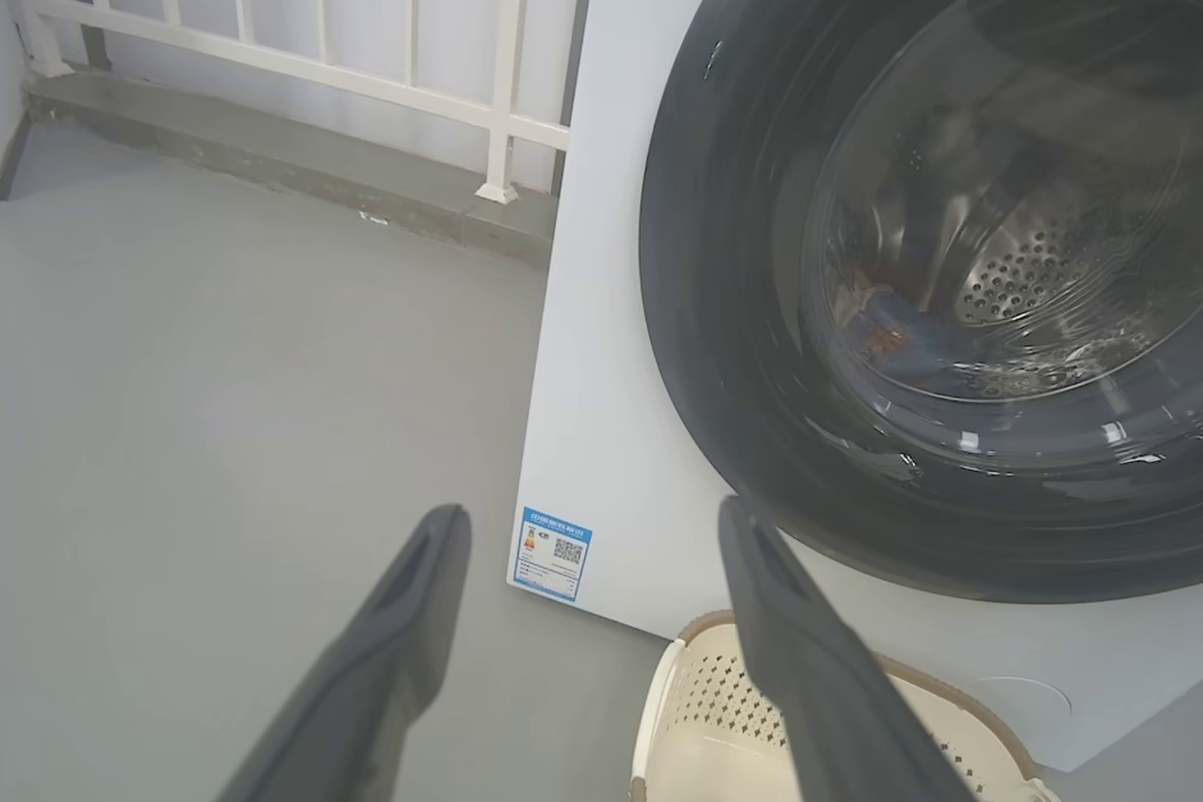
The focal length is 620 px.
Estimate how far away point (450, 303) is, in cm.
102.2
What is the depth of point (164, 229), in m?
1.062
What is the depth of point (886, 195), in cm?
36.7
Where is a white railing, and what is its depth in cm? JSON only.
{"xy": [495, 117], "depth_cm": 108.0}
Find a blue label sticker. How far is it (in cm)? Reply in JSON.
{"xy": [552, 542], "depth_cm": 55.4}
